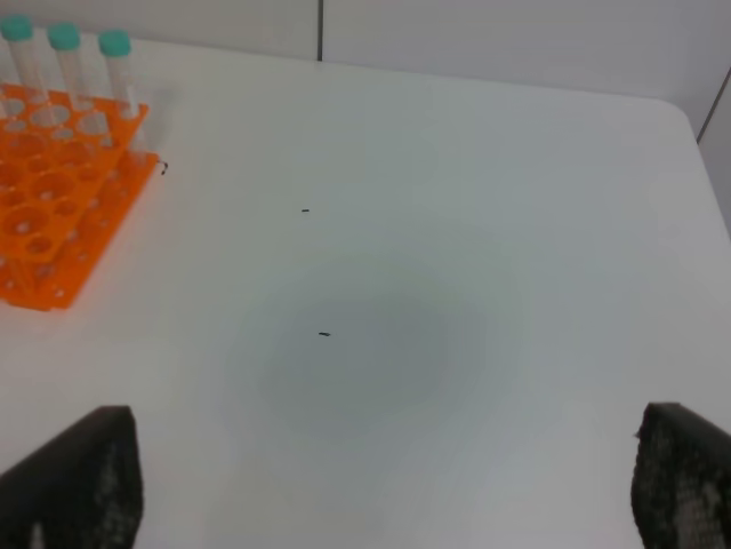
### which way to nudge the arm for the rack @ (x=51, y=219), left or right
Left

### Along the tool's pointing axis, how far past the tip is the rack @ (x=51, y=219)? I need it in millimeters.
336 mm

